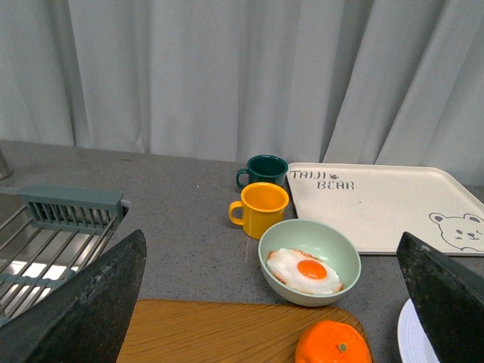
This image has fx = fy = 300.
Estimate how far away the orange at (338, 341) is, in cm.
29.1
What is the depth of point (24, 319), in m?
0.062
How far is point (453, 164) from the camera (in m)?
0.663
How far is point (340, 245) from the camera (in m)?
0.423
